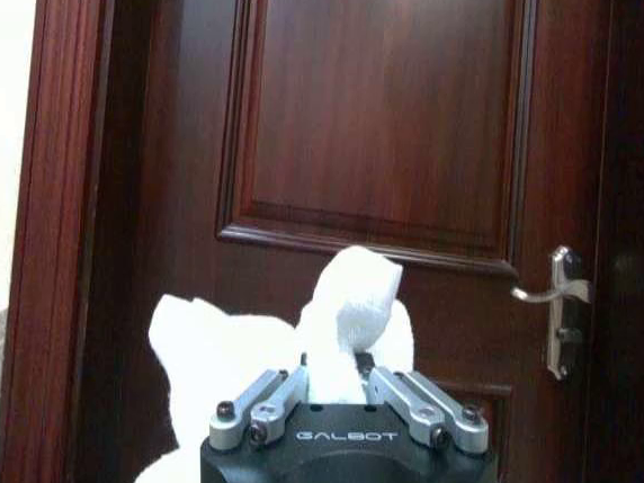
Question: depth of the spot at column 421, row 149
(A) 112 centimetres (B) 54 centimetres
Answer: B

Question: Now find how far the spot at column 493, row 348 is from the spot at column 417, row 269.
(A) 21 centimetres (B) 14 centimetres
Answer: B

Question: Estimate how far from the lens the spot at column 396, row 36 is.
(A) 81 centimetres (B) 54 centimetres (C) 120 centimetres (D) 37 centimetres
Answer: B

Question: Find the depth of the spot at column 493, row 348.
(A) 35 centimetres (B) 53 centimetres (C) 81 centimetres (D) 23 centimetres
Answer: B

Question: Let me know the depth of the spot at column 638, row 270.
(A) 20 centimetres (B) 32 centimetres (C) 76 centimetres (D) 49 centimetres
Answer: D

Question: Tell me the distance between the camera and the spot at column 164, row 94.
(A) 52 centimetres (B) 35 centimetres (C) 76 centimetres (D) 24 centimetres
Answer: A

